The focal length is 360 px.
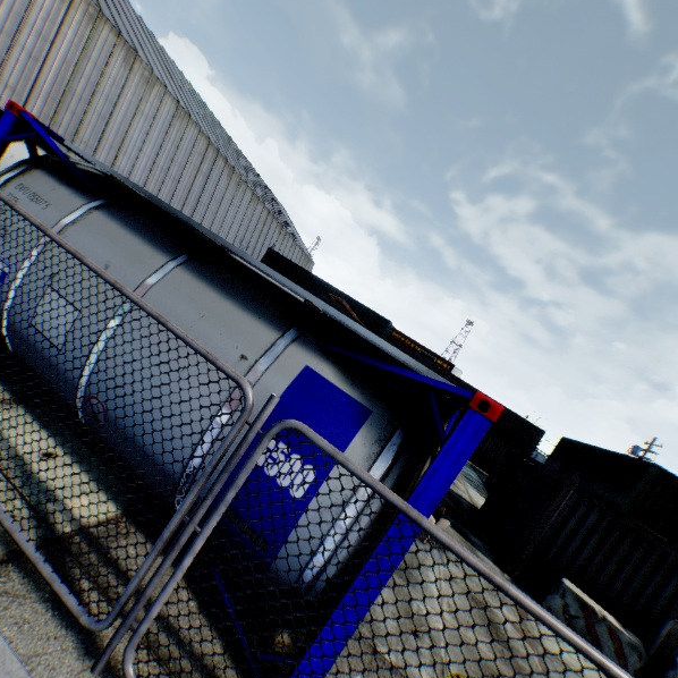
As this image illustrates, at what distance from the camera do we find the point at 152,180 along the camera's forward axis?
1130 inches

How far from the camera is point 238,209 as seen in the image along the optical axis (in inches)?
1554

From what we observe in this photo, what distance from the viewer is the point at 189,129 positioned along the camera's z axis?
30.4 m

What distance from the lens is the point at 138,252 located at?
4063mm

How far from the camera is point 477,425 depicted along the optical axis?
9.17ft

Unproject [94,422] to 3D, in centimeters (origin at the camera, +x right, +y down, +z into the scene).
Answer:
(-268, 91, 394)

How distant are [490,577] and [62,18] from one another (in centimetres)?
3110

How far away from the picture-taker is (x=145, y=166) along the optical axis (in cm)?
2772

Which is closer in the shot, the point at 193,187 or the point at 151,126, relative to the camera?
the point at 151,126

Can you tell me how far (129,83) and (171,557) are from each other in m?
32.1

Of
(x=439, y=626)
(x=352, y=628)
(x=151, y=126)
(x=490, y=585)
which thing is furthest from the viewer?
(x=151, y=126)

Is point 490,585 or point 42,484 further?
point 490,585

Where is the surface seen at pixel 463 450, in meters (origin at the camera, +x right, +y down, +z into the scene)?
(0.95, 0.85, 2.79)

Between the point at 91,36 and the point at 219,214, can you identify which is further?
the point at 219,214

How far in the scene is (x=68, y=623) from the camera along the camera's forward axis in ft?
8.48

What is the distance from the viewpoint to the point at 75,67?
21.4 m

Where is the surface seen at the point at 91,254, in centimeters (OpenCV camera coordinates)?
(-281, -96, 407)

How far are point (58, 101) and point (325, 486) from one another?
2892 centimetres

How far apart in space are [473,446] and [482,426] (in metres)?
0.16

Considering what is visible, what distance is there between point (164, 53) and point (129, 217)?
43.2m

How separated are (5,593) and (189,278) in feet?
9.50

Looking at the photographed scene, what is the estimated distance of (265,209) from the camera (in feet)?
146

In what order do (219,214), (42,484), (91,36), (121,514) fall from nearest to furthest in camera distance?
(42,484) < (121,514) < (91,36) < (219,214)
